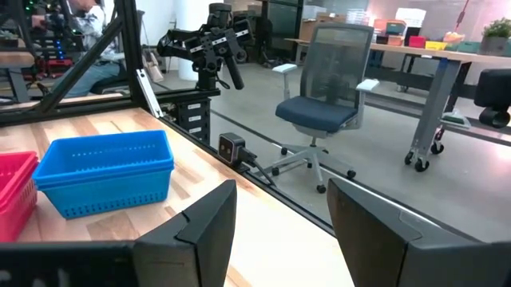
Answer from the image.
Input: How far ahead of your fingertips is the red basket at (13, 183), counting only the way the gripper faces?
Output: 0.146 m
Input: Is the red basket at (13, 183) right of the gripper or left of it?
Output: left
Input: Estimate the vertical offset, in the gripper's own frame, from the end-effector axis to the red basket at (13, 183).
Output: down: 0.075 m
